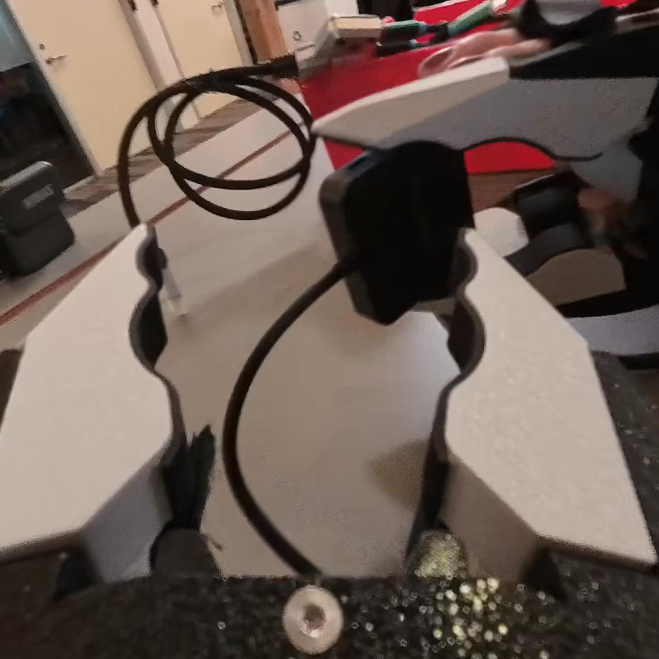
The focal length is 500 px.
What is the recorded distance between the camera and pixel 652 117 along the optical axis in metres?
0.15

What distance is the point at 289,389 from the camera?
24.9cm

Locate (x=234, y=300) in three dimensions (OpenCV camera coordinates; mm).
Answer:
(-65, -21, 330)

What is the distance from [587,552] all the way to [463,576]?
0.053 feet

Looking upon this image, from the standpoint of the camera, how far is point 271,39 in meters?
3.38

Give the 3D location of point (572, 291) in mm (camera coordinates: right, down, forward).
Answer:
(92, -16, 194)

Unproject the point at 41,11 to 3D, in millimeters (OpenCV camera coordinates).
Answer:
(-2136, -2354, 3315)

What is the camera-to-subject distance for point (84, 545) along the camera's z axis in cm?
6.2

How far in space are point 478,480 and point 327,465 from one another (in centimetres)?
14.4

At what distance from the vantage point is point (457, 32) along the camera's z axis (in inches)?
13.48

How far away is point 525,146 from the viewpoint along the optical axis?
1.158ft

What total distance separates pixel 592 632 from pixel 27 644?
0.06 metres

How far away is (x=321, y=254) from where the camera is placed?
0.35 metres

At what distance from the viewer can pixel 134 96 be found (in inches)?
158.87

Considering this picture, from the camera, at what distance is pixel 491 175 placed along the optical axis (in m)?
0.38
